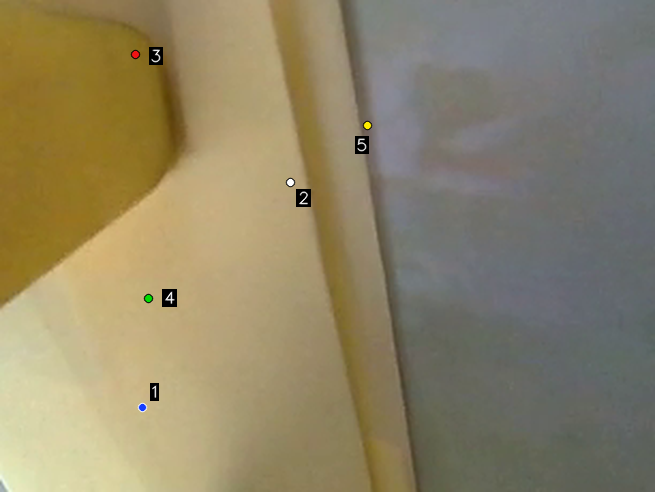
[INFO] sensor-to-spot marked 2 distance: 73 mm
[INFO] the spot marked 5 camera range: 67 mm
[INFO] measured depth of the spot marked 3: 75 mm
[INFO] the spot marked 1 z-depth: 96 mm
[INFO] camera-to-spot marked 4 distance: 90 mm
